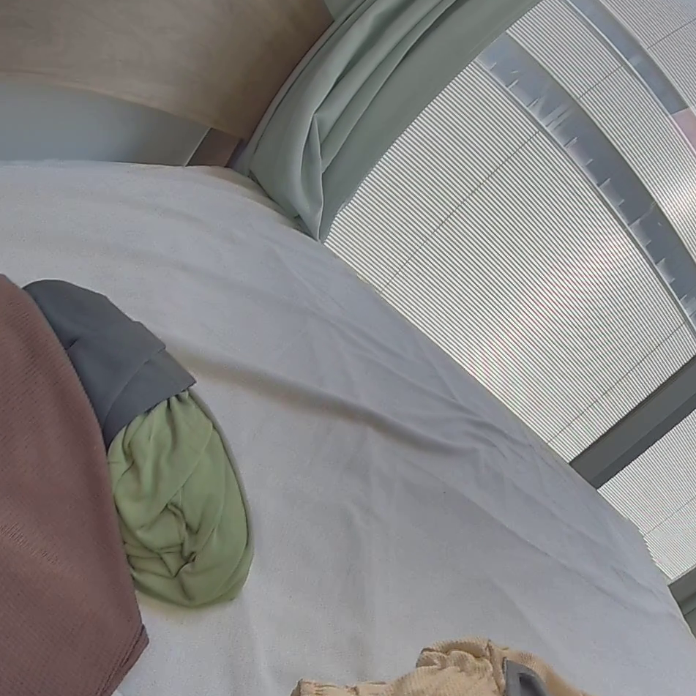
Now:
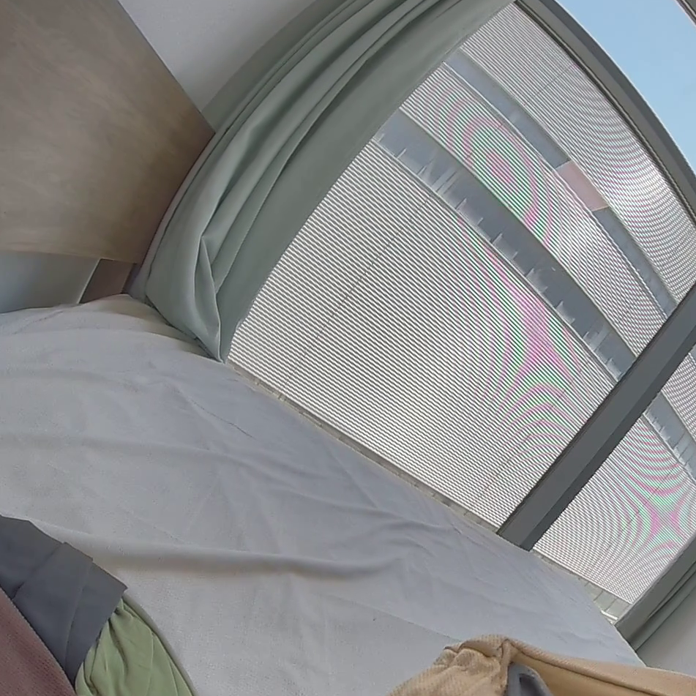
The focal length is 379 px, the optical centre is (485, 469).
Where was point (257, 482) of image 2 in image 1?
[345, 344]
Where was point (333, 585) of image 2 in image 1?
[408, 450]
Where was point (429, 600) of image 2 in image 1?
[499, 496]
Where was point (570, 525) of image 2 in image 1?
[636, 478]
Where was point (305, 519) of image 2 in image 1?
[388, 387]
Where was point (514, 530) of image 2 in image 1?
[583, 468]
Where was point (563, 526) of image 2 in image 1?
[630, 477]
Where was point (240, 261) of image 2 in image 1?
[350, 143]
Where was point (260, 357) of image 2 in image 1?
[358, 252]
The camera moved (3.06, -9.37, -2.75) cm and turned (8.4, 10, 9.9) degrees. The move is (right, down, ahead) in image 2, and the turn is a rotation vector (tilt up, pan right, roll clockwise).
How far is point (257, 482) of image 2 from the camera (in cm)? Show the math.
Same point in image 1: (345, 344)
Lens distortion: too large to triangulate
Estimated depth: about 58.4 cm
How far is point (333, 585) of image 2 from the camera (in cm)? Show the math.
Same point in image 1: (408, 450)
Lens distortion: too large to triangulate
Estimated depth: about 51.2 cm
